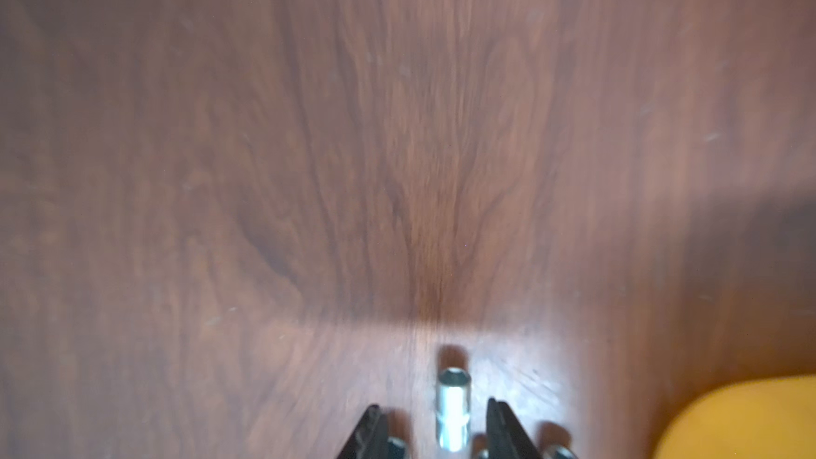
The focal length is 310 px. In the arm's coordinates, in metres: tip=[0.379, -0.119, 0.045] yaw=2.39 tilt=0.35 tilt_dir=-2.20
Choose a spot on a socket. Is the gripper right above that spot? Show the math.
Socket: pixel (453, 410)
Spot straight below the gripper: (445, 351)
Error right in the picture ≈ 0.004 m
Error up in the picture ≈ -0.021 m
Picture right, in the arm's axes = (cos(yaw), sin(yaw)) = (cos(2.39), sin(2.39)) = (-0.731, 0.683)
Picture up, in the arm's axes = (-sin(yaw), cos(yaw)) = (-0.683, -0.731)
Move = error right × picture right + error up × picture up = 0.004 × (-0.731, 0.683) + (-0.021) × (-0.683, -0.731) = (0.011, 0.018) m
New position = tip + move = (0.379, -0.119) + (0.011, 0.018) = (0.390, -0.101) m
Length of the move = √(0.011² + 0.018²) = 0.021 m
Lined up (within 0.02 m)? 0.021 ≥ 0.02, so no
